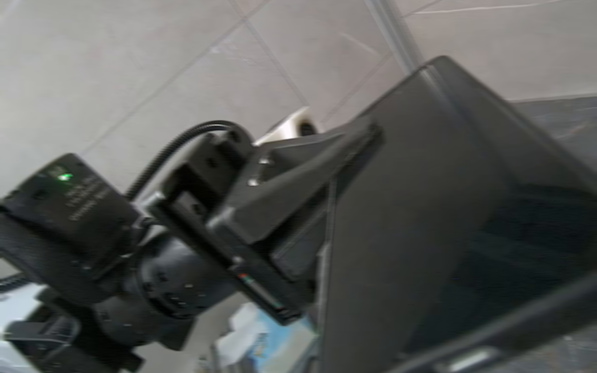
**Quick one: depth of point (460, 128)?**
Roughly 10.7 centimetres.

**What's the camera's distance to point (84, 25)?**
Roughly 59.9 centimetres.

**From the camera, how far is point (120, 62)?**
Roughly 62.4 centimetres.

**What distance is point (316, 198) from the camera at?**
Roughly 16.1 centimetres.

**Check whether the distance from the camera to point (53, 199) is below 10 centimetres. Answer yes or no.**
No.

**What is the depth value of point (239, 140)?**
Roughly 19.9 centimetres.

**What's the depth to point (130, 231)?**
Roughly 21.5 centimetres.

